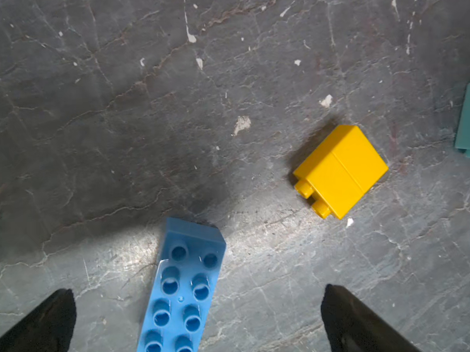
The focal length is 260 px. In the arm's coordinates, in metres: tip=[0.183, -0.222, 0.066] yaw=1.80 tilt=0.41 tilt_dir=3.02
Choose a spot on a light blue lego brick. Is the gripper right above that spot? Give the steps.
Light blue lego brick: at (193, 249)
Where the gripper would land: (188, 260)
Gap right in the image ≈ 0.002 m
Gap up in the image ≈ 0.006 m
Image right, in the arm's axes = (cos(yaw), sin(yaw)) = (cos(1.80), sin(1.80)) = (-0.227, 0.974)
Image up, in the arm's axes = (-sin(yaw), cos(yaw)) = (-0.974, -0.227)
Move = gap right * image right + gap up * image up = 0.002 * (-0.227, 0.974) + 0.006 * (-0.974, -0.227) = (-0.006, 0.001) m
Goal = tip + move = (0.183, -0.222) + (-0.006, 0.001) = (0.177, -0.221) m
Length of the move = sqrt((-0.006)^2 + 0.001^2) = 0.006 m
Lined up (within 0.02 m)? 0.006 < 0.02, so yes
